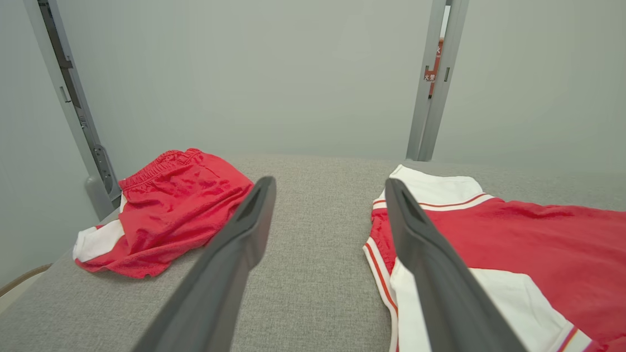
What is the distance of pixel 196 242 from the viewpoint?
0.902 ft

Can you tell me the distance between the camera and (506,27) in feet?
2.01

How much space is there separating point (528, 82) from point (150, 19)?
0.98 metres

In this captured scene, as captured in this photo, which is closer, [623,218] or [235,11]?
[623,218]

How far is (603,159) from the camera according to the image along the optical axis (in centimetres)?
73.5

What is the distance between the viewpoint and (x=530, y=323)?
0.20 meters

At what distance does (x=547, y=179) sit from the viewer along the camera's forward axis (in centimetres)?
42.7

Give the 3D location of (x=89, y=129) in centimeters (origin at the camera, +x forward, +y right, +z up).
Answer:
(85.7, -70.8, 14.7)

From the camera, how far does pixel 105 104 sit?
81.3 centimetres

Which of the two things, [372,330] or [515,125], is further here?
[515,125]

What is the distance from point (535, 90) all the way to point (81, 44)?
122.3cm

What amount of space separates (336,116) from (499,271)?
0.59 metres

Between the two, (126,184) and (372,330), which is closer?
(372,330)

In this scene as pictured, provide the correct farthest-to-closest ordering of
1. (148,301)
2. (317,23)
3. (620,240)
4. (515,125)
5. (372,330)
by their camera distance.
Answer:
(515,125), (317,23), (620,240), (148,301), (372,330)

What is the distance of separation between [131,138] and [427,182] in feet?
2.90

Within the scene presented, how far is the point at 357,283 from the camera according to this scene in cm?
25.2

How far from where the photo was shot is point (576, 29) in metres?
0.60

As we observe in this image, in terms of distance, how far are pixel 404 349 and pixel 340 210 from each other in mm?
180

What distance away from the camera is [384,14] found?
63.3cm

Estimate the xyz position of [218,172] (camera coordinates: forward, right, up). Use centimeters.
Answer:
(36.5, -12.5, 0.5)

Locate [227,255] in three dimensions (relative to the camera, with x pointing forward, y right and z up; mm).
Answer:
(73, -23, -21)

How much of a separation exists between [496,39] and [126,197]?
32.31 inches

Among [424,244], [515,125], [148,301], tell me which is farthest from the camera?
[515,125]
